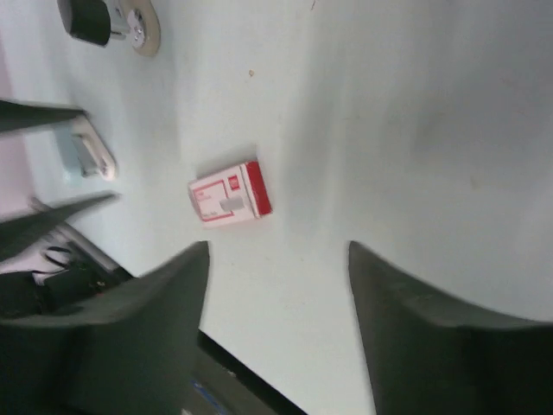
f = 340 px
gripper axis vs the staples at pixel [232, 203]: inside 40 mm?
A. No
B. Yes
A
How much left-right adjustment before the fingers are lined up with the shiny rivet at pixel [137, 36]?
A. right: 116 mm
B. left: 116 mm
B
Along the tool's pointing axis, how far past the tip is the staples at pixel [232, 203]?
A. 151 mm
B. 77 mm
B
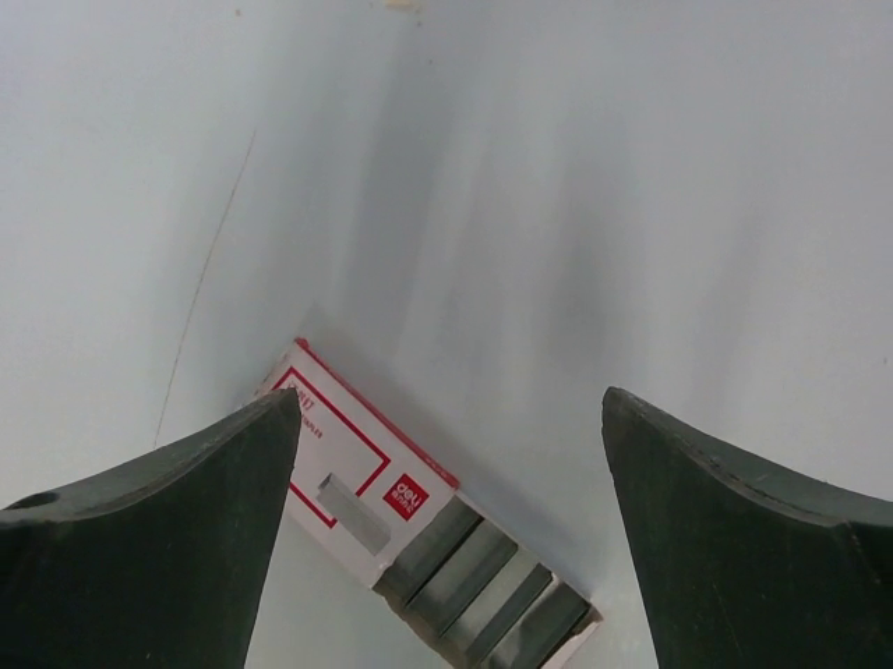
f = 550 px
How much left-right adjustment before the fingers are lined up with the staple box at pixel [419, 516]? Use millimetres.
Left: 9 mm.
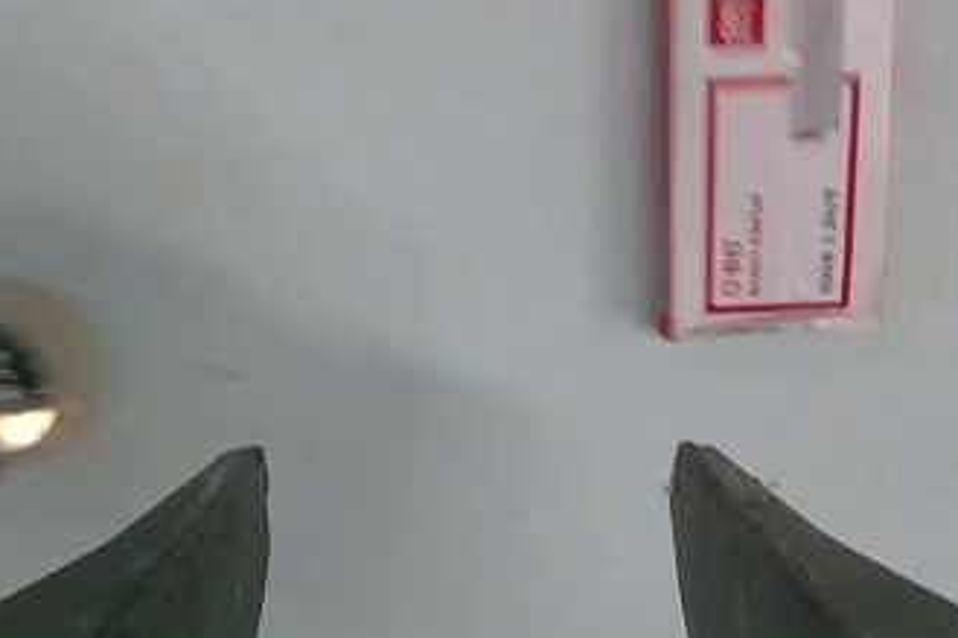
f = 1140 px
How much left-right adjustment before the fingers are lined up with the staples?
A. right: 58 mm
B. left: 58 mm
A
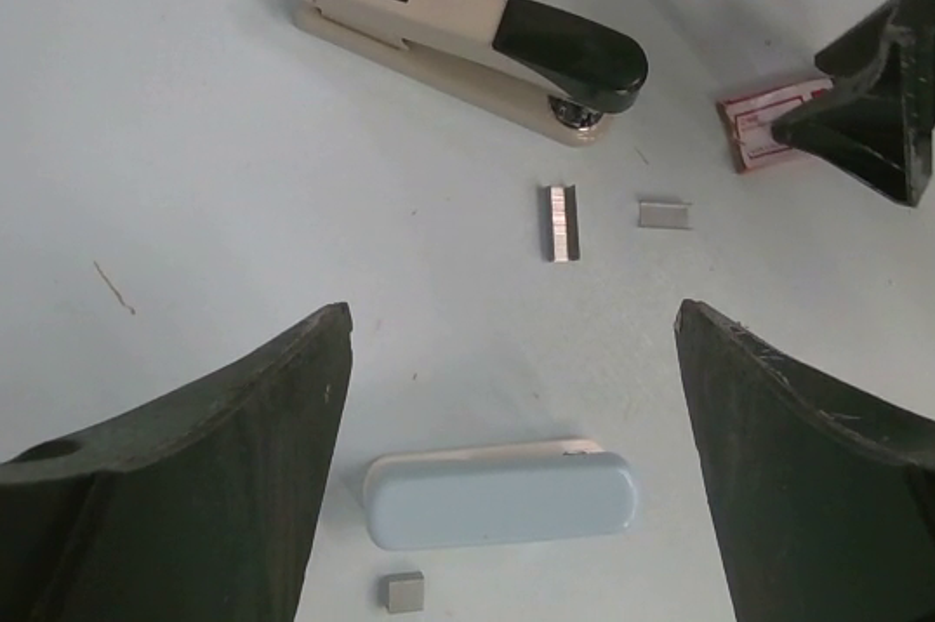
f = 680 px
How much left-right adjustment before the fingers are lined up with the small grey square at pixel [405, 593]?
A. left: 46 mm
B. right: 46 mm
A
